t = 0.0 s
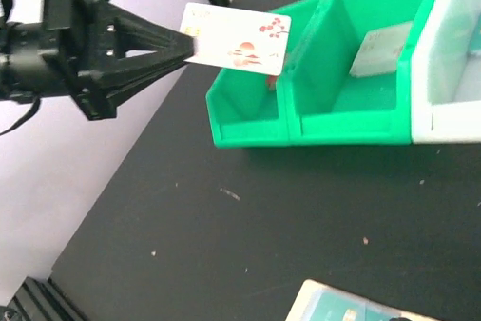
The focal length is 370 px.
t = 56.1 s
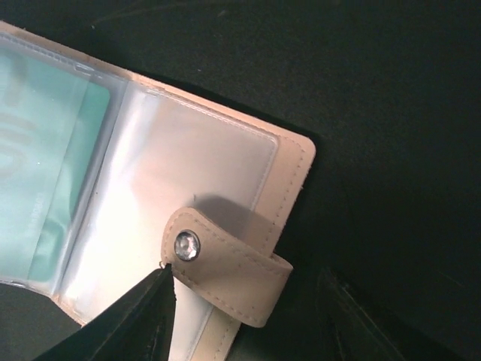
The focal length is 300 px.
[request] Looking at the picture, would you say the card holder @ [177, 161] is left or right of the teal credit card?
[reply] Right
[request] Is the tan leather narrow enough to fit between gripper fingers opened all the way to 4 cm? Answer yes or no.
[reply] Yes
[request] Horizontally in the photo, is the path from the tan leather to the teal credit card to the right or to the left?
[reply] Left
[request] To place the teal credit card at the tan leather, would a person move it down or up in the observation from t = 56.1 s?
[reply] Down
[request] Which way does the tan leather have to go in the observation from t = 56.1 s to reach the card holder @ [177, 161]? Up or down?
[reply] Up
